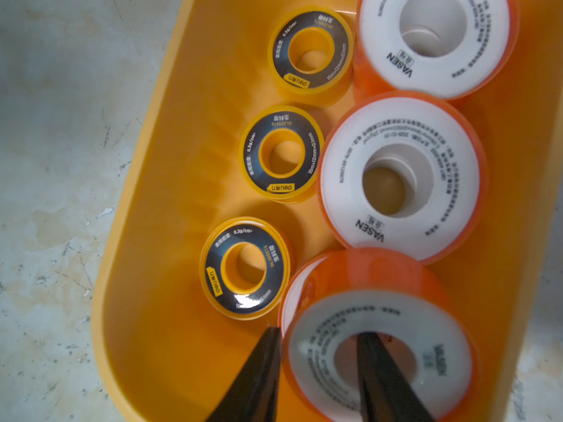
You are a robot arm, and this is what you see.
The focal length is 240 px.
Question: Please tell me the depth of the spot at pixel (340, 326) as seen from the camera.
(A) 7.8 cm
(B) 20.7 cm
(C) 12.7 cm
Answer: (A)

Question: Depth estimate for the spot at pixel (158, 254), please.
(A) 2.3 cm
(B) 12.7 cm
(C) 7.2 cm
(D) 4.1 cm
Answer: (B)

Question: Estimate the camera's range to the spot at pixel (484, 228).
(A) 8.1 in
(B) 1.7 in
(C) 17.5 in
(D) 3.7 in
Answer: (D)

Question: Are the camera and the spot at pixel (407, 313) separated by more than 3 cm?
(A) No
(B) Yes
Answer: (B)

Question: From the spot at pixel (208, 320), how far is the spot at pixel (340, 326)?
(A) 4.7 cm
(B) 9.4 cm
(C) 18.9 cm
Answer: (B)

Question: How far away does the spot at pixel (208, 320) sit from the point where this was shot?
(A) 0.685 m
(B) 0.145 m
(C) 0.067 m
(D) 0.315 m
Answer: (B)

